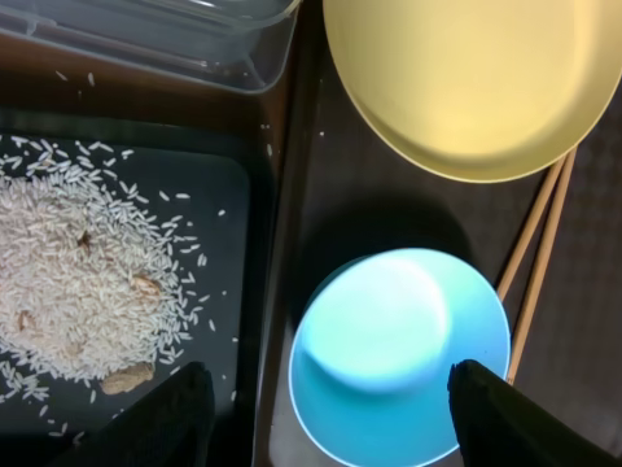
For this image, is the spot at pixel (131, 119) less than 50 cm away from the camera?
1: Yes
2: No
1
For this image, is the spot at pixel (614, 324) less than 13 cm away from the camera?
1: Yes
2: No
2
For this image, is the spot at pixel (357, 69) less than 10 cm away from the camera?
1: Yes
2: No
2
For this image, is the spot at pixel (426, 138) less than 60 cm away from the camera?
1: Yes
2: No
1
